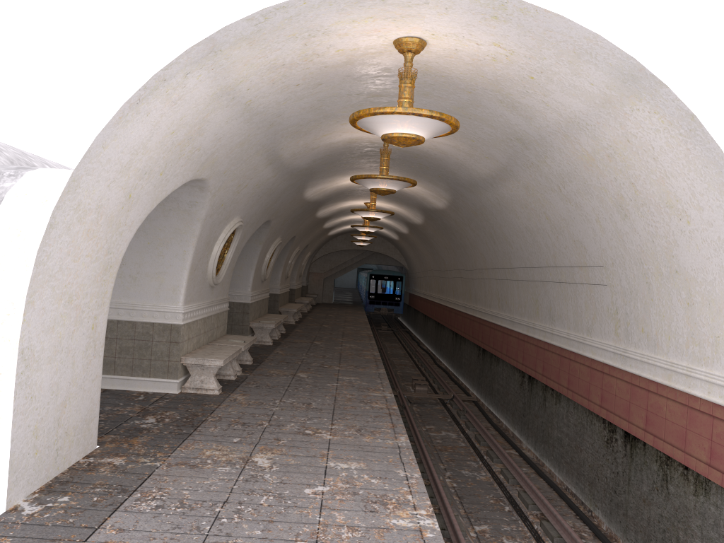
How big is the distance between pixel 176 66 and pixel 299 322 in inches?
681

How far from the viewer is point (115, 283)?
28.9 feet

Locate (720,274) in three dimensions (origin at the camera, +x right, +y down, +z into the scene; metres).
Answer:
(3.02, 0.03, 5.28)

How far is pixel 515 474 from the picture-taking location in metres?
9.21

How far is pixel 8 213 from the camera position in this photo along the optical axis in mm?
6338

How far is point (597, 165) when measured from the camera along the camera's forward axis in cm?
648

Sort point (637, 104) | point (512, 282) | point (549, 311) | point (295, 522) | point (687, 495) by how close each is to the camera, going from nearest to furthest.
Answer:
point (295, 522) → point (637, 104) → point (687, 495) → point (549, 311) → point (512, 282)

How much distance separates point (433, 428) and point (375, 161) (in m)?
5.43

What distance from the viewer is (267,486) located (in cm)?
537

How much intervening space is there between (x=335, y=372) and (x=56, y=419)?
672cm

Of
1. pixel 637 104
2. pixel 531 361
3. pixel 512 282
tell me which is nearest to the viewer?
pixel 637 104

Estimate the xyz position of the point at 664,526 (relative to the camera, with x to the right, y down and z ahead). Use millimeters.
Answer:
(3071, 2590, 6370)

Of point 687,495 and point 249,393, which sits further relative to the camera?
point 249,393

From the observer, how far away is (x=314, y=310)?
28381 millimetres

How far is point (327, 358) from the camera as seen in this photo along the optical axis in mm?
13430

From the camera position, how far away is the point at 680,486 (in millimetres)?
6124

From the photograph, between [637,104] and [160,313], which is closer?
[637,104]

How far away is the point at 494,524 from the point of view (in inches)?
309

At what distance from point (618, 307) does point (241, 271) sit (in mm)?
9435

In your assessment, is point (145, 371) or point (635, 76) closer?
point (635, 76)

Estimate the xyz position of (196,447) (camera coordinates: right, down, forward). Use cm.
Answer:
(-167, 178, 635)

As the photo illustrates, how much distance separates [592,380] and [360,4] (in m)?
5.73

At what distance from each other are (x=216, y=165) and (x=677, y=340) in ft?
17.5
